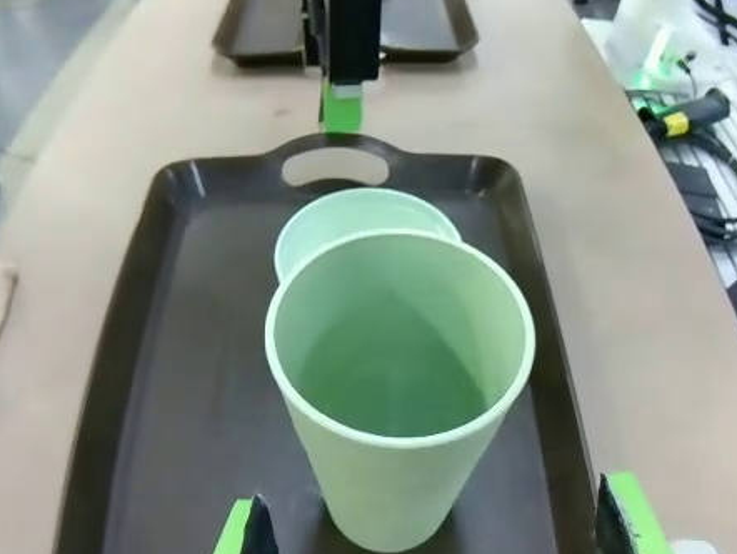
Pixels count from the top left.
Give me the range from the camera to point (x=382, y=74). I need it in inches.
23.8 inches from the camera.
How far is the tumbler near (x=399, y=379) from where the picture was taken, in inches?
Maybe 11.1 inches.
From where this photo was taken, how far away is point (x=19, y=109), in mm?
2301 millimetres.
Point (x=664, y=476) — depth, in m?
That's 0.322 metres.
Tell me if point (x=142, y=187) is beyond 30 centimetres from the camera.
yep
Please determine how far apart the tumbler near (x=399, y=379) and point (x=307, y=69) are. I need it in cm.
Approximately 43.0 centimetres.
